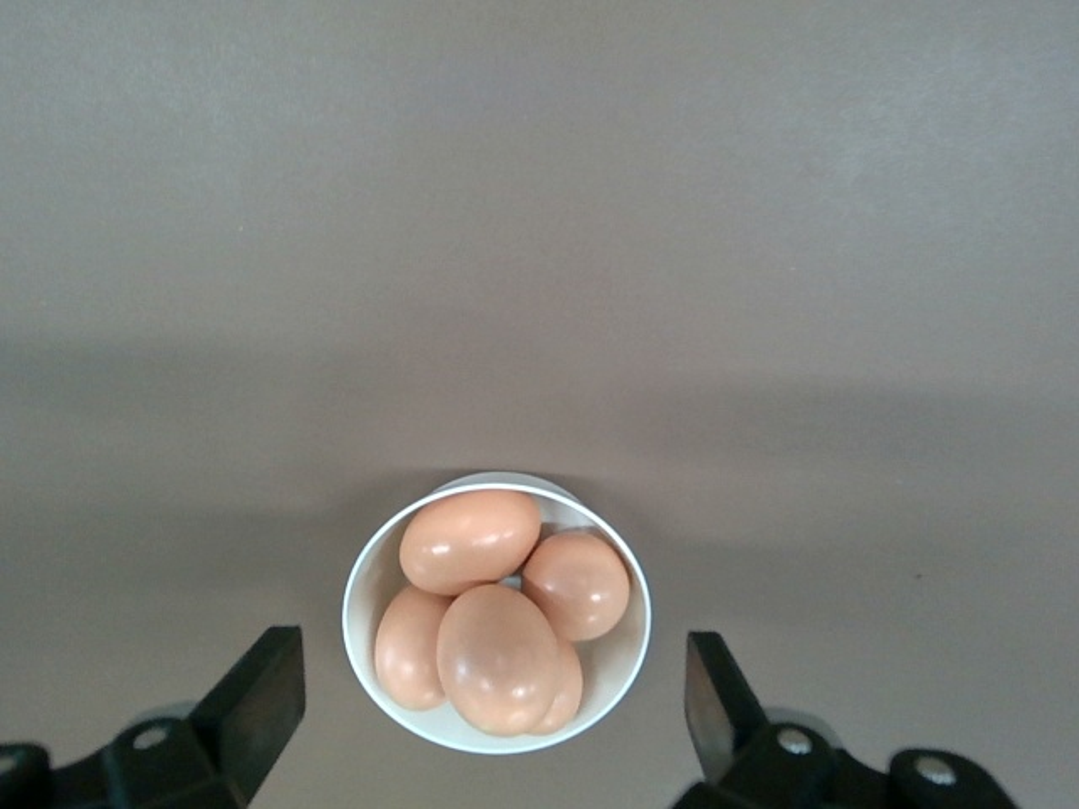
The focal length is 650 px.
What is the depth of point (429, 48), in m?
0.241
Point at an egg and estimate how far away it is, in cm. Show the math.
Location: (499, 673)
Edges: (499, 585), (499, 735)
Apparent span = 735 - 585 = 150 px
True span ~ 5.1 cm
Depth = focal length * true span / apparent span = 650 * 5.1 / 150 = 22.1 cm
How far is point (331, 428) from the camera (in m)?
0.276
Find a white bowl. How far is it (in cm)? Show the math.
Location: (612, 658)
Edges: (395, 517), (599, 721)
Apparent span = sqrt((599 - 395)**2 + (721 - 517)**2) = 288 px
True span ~ 11.5 cm
Depth = focal length * true span / apparent span = 650 * 11.5 / 288 = 26.0 cm
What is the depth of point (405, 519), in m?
0.259
